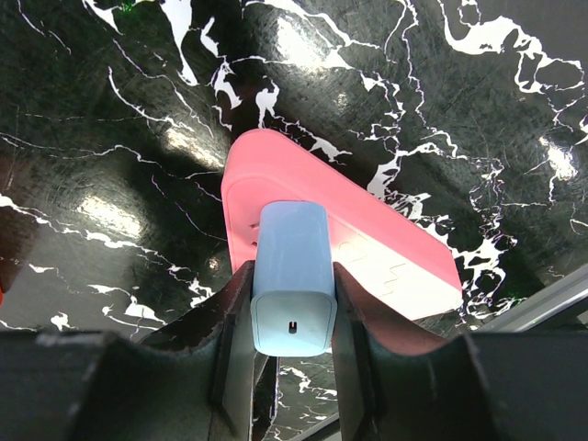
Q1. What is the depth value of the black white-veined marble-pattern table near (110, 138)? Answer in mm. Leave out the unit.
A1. 159

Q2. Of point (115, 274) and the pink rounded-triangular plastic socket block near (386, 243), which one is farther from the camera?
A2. point (115, 274)

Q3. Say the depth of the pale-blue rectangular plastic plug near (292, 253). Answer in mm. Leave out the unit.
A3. 122

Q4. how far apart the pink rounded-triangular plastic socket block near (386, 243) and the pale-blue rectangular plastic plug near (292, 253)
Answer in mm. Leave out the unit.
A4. 52

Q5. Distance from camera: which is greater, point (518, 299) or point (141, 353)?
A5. point (518, 299)

